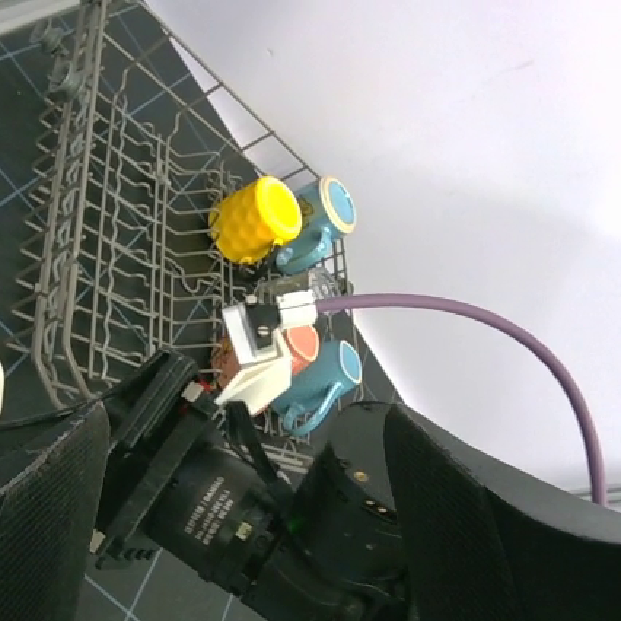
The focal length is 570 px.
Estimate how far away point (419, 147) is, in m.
0.796
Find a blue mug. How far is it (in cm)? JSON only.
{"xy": [336, 372], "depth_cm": 65.3}
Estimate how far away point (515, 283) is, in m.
0.883
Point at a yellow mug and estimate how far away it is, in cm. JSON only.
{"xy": [258, 219], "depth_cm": 66.8}
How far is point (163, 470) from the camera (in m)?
0.259
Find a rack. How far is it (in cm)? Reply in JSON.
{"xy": [126, 277], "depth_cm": 57.5}
